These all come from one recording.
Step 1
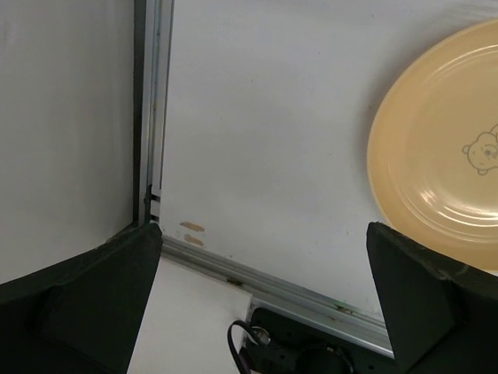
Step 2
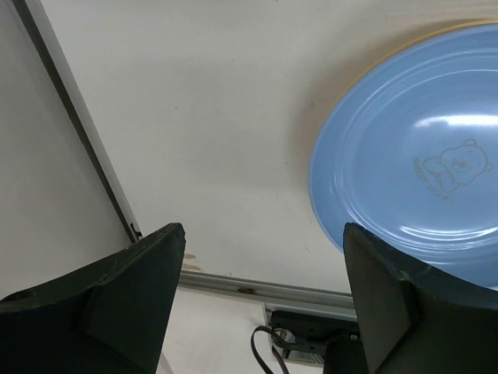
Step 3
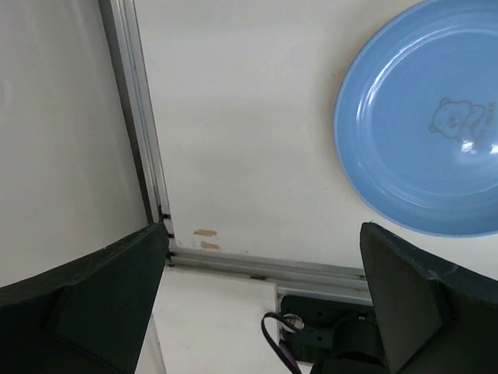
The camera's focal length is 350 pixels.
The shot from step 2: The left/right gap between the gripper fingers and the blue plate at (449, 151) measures 124 millimetres right.
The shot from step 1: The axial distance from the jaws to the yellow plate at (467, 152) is 120 millimetres.
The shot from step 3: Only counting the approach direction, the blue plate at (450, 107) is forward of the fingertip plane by 159 millimetres.
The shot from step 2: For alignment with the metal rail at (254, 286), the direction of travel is left.
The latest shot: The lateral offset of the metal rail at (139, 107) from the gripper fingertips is 152 millimetres left.
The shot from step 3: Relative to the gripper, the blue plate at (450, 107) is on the right.
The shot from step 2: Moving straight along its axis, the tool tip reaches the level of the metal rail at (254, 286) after 85 millimetres.
